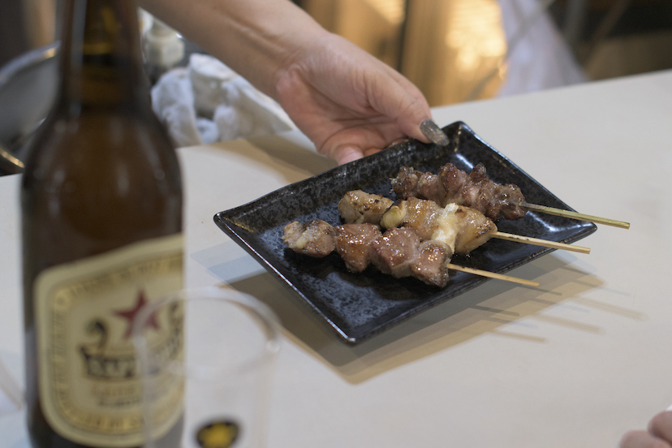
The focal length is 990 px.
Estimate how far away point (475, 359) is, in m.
0.502
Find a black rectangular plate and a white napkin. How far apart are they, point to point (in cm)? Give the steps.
Black rectangular plate: pixel (373, 287), depth: about 52.5 cm
White napkin: pixel (213, 104), depth: about 76.9 cm
Gap across the image: about 17.1 cm
Depth gap = 76.9 - 52.5 = 24.4 cm
Distance = sqrt(gap across the image^2 + depth gap^2) = sqrt(17.1^2 + 24.4^2) = 29.8 cm
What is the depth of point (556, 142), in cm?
73.0
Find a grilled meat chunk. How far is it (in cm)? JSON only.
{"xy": [363, 207], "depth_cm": 56.3}
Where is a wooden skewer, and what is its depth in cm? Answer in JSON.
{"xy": [575, 215], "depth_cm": 56.5}
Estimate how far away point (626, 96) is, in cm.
82.1
